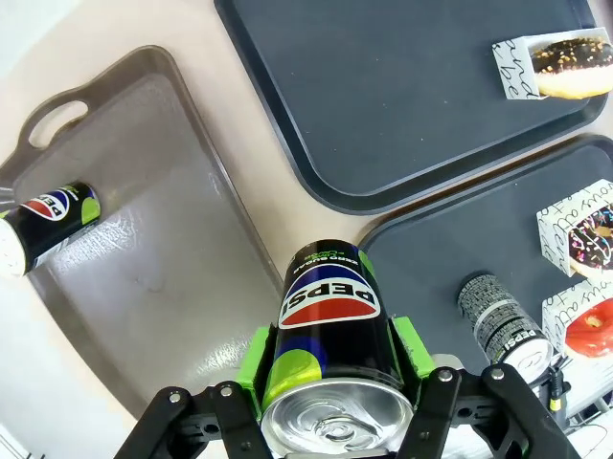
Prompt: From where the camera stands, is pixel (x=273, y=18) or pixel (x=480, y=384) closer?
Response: pixel (x=480, y=384)

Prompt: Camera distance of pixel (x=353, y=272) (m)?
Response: approximately 0.153 meters

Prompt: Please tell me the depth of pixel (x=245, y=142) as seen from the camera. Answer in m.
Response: approximately 0.275 meters

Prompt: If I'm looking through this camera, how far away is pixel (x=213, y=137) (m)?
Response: approximately 0.273 meters

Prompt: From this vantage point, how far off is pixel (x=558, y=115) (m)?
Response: approximately 0.256 meters

